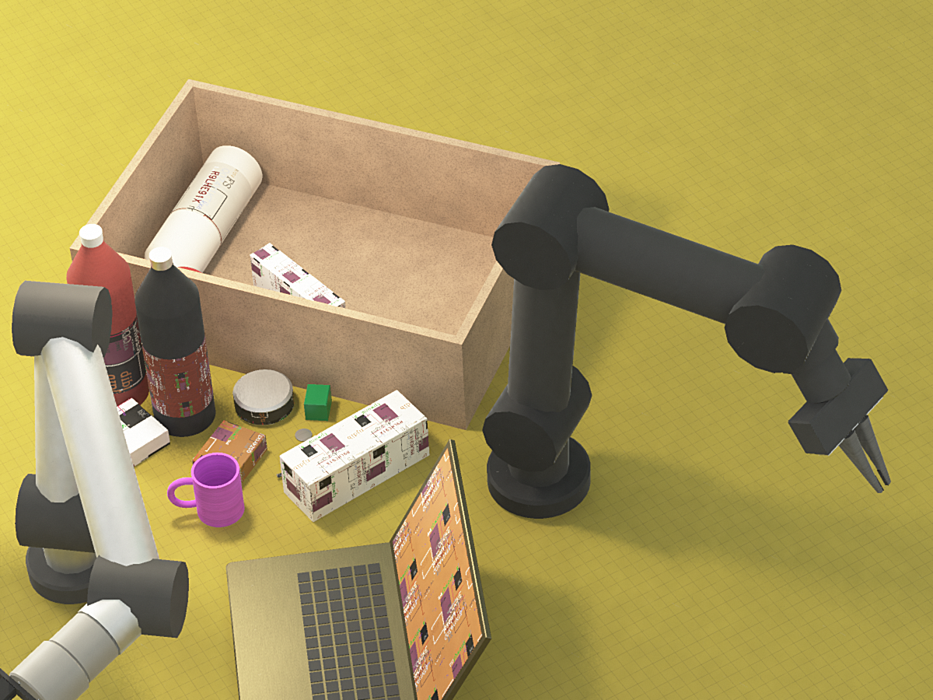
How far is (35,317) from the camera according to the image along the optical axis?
3.49 m

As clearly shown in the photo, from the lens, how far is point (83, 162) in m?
4.30

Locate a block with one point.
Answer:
(317, 402)

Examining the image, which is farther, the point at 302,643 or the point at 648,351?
the point at 648,351

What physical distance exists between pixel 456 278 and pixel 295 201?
0.31 meters

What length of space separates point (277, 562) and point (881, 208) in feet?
3.69

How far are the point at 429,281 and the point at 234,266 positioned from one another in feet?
0.97

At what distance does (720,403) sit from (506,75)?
800mm

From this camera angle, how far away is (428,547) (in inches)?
140.47

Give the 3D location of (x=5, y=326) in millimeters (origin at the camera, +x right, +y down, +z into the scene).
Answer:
(-681, -35, 4040)

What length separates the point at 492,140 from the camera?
14.111 ft

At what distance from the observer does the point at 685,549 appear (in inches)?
145.20

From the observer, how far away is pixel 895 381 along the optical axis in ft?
12.79

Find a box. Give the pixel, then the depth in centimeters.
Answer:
[354, 455], 372.7 centimeters

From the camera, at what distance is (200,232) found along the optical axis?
13.295 ft

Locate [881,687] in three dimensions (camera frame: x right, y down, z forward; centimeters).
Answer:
(53.2, 43.4, 351.1)

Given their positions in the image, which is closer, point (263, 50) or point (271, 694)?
point (271, 694)

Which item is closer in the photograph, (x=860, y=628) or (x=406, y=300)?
(x=860, y=628)

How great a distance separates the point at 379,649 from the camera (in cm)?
356.9
